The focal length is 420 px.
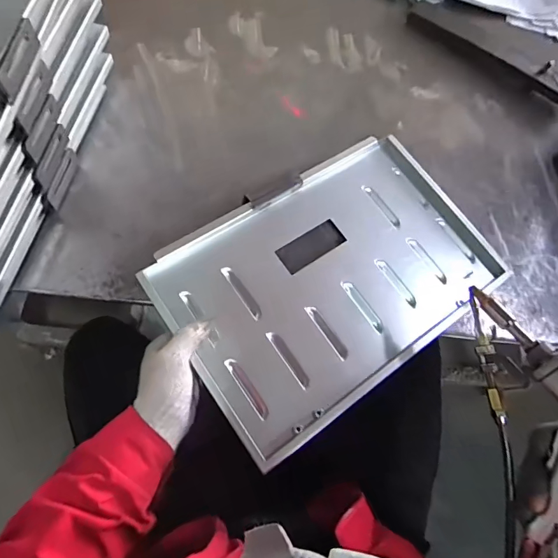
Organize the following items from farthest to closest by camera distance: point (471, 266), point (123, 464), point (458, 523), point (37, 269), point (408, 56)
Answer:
point (458, 523), point (408, 56), point (471, 266), point (37, 269), point (123, 464)

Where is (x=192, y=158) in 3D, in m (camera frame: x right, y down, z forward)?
(-0.125, -0.174, 0.609)

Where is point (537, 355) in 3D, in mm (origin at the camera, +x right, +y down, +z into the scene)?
(252, 75, 409)

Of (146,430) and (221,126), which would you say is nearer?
(146,430)

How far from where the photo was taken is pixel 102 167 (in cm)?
59.5

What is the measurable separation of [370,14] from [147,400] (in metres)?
0.761

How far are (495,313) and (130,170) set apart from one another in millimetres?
501

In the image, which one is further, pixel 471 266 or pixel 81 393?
pixel 81 393

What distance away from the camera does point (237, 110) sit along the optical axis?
65.4cm

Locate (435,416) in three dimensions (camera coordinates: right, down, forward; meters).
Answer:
(0.250, 0.220, 0.672)

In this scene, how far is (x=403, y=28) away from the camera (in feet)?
2.497

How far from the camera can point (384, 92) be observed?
2.280ft

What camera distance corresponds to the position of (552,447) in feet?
1.273

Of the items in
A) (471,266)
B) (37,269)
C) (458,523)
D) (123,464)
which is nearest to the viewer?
(123,464)

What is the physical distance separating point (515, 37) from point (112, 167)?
76.5 centimetres

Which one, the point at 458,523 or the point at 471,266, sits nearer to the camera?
the point at 471,266

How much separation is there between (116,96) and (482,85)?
60.5 cm

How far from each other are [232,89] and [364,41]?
10.33 inches

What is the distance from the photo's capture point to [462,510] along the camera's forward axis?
101.7cm

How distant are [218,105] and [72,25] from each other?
0.694 ft

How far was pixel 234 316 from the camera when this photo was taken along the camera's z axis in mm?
507

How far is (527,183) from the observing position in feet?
2.165

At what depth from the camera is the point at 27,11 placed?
41.4 centimetres
